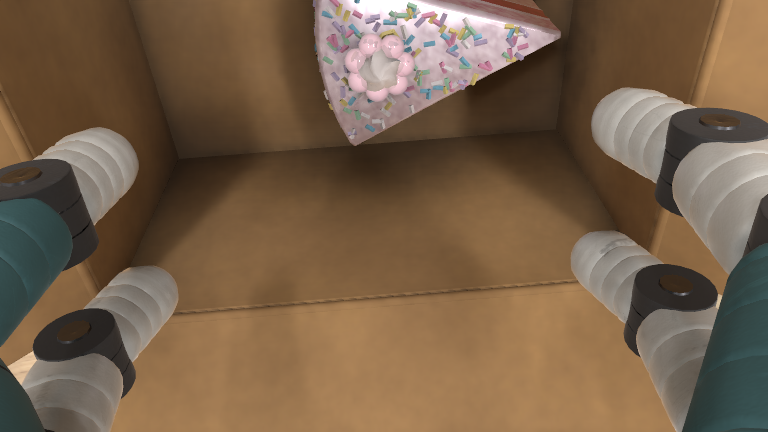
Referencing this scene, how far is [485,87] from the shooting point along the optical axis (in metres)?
0.276

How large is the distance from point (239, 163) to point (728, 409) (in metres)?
0.256

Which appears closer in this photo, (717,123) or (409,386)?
(717,123)

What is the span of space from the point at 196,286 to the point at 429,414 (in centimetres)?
9.7

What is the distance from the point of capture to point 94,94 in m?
0.206

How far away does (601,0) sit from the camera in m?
0.223

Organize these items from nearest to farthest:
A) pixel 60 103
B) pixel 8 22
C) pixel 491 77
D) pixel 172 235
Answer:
pixel 8 22, pixel 60 103, pixel 172 235, pixel 491 77

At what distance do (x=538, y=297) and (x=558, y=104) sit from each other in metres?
0.122

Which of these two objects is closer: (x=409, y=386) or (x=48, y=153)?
(x=48, y=153)

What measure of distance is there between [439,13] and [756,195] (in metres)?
0.147

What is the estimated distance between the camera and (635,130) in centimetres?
11.3

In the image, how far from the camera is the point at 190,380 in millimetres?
196

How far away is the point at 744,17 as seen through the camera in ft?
0.482

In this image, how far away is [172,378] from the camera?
0.196 metres

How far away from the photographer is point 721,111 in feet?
0.350

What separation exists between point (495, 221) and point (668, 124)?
128mm

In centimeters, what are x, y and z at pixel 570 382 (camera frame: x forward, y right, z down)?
(19.5, 6.4, 5.7)

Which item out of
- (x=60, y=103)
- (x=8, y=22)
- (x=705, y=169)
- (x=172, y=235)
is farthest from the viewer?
(x=172, y=235)

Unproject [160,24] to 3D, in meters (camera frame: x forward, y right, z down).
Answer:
(0.250, -0.098, -0.084)

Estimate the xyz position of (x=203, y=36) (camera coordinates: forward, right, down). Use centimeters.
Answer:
(25.4, -8.0, -8.0)

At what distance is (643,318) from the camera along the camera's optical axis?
0.398 ft

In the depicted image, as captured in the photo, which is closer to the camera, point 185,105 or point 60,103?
point 60,103

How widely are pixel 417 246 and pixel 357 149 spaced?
0.082 m
